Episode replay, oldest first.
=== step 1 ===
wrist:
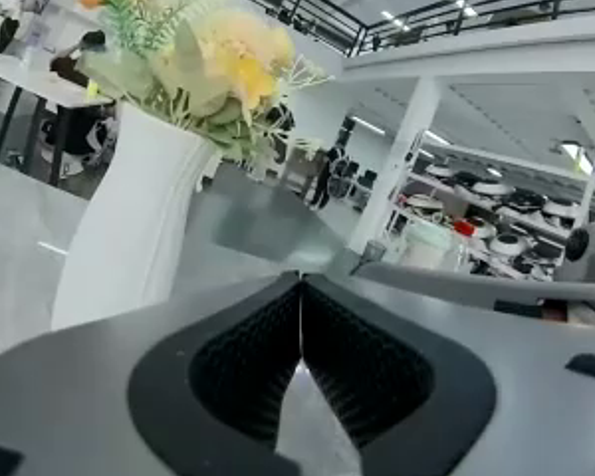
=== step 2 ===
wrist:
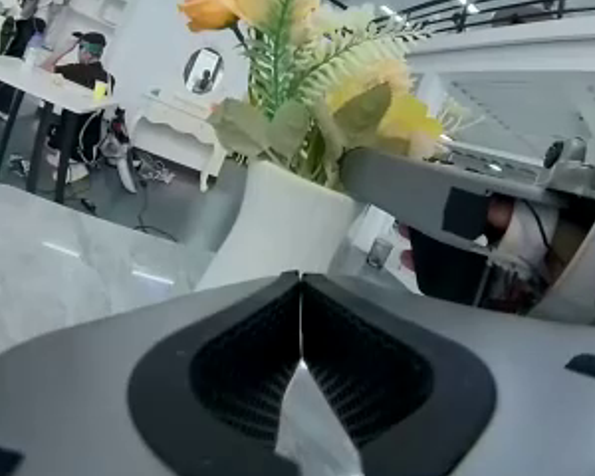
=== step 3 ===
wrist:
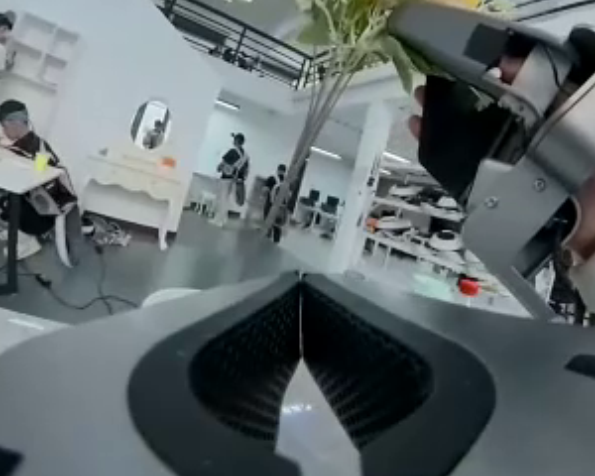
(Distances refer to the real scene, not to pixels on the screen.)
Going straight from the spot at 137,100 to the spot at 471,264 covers 144.6 inches.
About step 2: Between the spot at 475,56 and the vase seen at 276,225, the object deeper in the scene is the spot at 475,56.
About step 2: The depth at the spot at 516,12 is 86.3 inches.
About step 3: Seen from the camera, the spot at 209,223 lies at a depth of 205.9 inches.
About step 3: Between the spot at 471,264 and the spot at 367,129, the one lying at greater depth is the spot at 367,129.
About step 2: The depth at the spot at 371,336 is 4.7 inches.
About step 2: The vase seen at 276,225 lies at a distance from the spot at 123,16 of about 139.4 inches.
